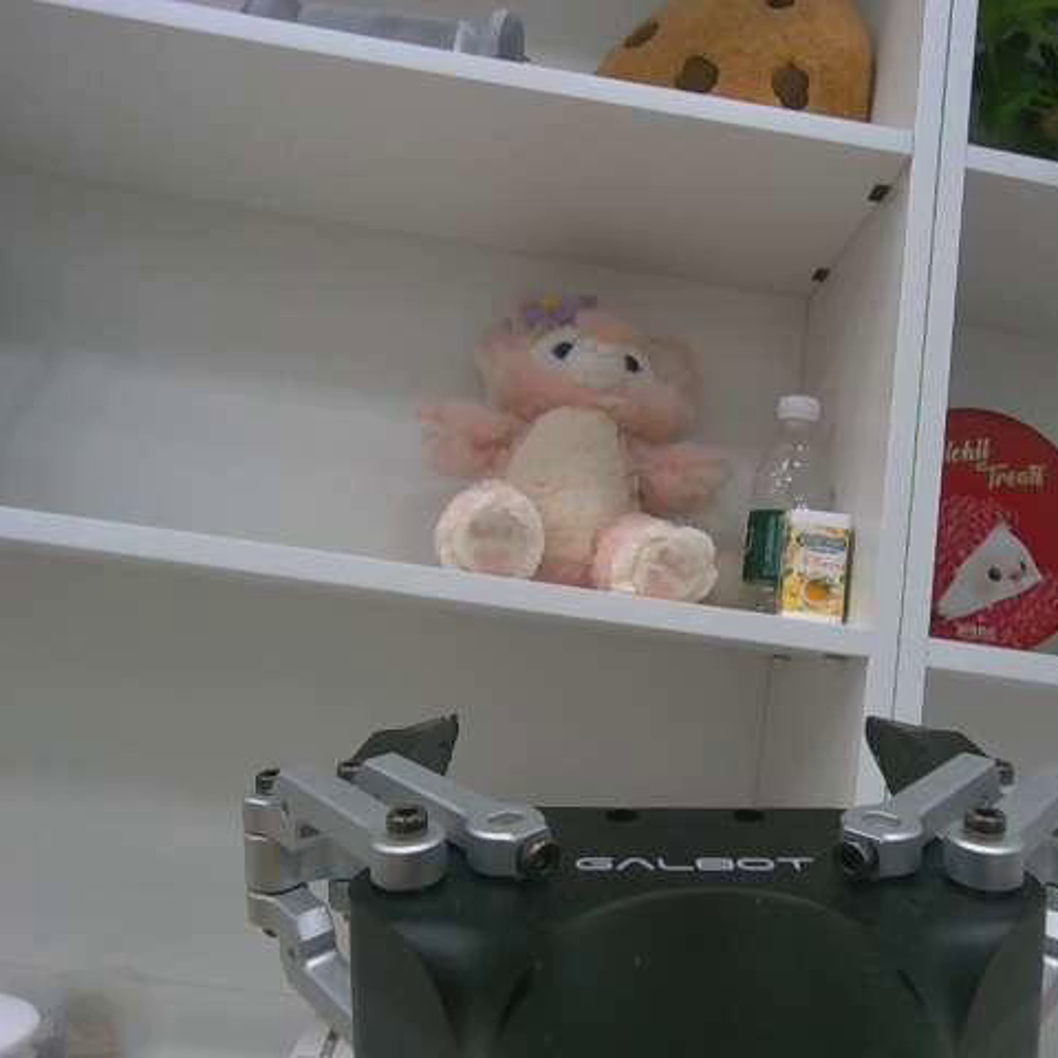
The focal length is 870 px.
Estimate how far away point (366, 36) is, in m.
0.621
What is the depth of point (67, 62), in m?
0.605
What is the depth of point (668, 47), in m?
0.737
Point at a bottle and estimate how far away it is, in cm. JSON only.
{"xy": [792, 479], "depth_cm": 65.6}
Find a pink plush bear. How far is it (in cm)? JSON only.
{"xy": [576, 457], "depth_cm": 66.1}
